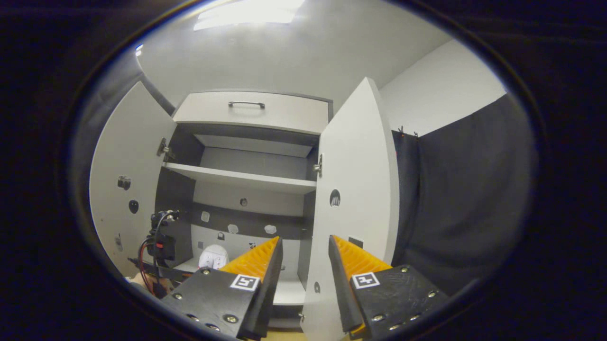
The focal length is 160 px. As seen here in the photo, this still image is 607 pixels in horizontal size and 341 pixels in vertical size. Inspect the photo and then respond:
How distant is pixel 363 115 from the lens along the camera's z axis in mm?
196

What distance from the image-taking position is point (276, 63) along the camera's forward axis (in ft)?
3.983

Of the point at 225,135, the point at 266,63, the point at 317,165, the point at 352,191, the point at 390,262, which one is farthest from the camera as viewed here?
the point at 266,63

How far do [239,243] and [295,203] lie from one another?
1.037 feet

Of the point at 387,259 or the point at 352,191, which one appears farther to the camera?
the point at 352,191

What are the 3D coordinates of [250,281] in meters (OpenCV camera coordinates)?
(-0.030, 0.068, 0.062)

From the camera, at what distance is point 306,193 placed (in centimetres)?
57.9

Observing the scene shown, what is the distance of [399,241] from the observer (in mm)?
732

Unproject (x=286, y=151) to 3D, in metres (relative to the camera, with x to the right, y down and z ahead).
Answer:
(-0.073, -0.106, 0.614)

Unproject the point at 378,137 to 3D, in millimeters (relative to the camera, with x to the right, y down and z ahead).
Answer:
(87, -49, 161)

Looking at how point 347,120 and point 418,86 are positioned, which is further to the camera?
point 418,86

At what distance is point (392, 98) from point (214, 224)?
2.059 meters

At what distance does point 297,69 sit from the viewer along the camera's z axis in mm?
1331

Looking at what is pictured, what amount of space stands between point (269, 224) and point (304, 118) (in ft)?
1.567

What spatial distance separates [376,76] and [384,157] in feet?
6.388

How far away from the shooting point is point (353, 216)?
0.630 feet

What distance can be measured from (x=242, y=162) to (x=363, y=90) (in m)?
0.568

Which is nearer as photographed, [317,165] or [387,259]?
[387,259]

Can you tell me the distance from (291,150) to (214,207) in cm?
43.1

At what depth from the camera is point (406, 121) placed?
1.153 m

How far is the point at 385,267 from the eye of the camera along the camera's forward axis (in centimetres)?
7.7

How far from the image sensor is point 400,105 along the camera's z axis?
125.4cm

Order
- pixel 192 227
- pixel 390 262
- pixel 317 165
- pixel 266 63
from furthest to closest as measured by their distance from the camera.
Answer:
pixel 266 63 → pixel 192 227 → pixel 317 165 → pixel 390 262
